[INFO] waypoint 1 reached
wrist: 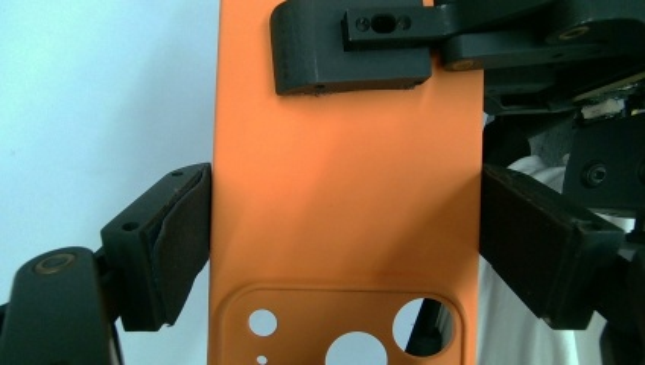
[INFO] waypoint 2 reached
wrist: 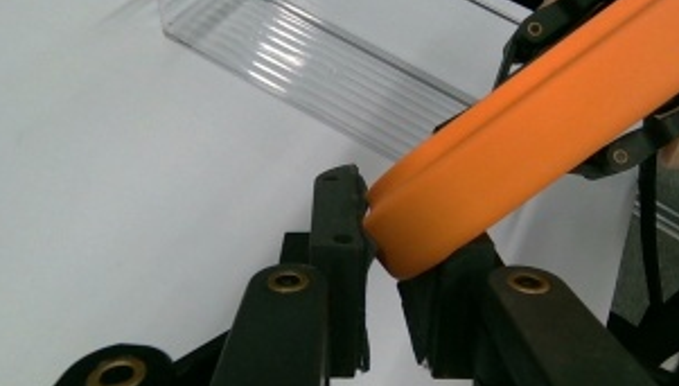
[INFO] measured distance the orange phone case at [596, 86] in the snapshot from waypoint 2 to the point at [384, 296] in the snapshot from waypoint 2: 22 cm
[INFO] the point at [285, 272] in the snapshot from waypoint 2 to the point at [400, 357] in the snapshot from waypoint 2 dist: 21 cm
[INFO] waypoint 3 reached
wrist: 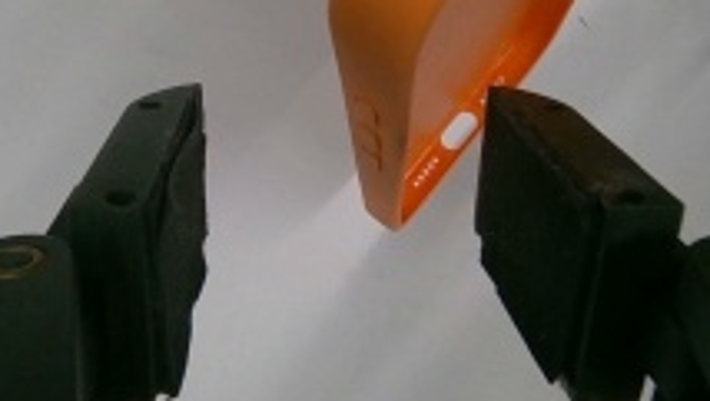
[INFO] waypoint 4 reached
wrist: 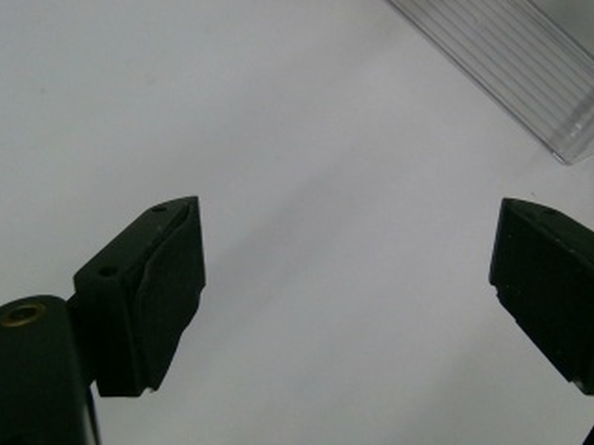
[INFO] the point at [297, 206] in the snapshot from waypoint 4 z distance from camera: 25 cm
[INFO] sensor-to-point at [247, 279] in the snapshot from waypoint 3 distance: 24 cm
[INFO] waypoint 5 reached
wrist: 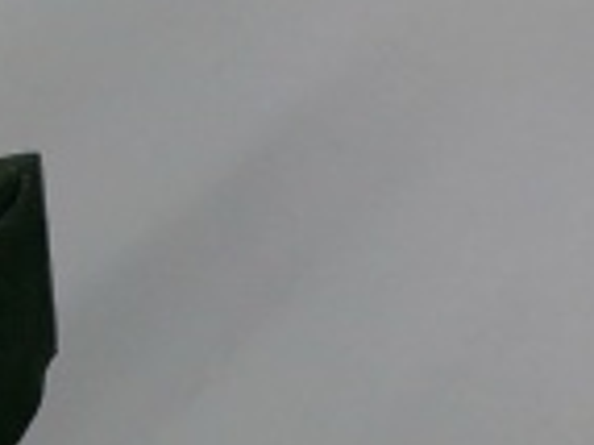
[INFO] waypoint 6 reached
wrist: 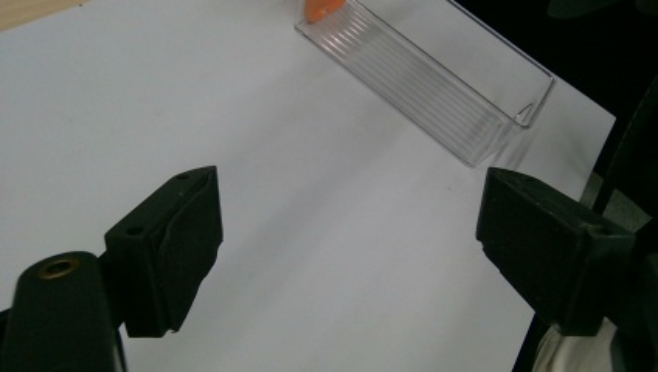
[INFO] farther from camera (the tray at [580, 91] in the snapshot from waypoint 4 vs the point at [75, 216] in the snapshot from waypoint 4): the tray at [580, 91] in the snapshot from waypoint 4
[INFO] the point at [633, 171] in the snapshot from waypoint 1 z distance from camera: 10 cm
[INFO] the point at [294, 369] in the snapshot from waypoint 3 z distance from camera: 25 cm
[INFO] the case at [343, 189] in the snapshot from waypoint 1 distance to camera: 9 cm
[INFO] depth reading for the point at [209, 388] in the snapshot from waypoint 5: 23 cm
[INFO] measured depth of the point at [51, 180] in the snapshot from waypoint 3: 23 cm
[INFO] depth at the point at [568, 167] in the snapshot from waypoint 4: 29 cm
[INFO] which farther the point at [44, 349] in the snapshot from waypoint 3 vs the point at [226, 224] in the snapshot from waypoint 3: the point at [226, 224] in the snapshot from waypoint 3
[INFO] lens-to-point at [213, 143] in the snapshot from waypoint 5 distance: 25 cm
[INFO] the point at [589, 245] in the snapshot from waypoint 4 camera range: 7 cm
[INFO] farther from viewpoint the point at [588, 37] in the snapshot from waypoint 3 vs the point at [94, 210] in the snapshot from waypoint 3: the point at [588, 37] in the snapshot from waypoint 3
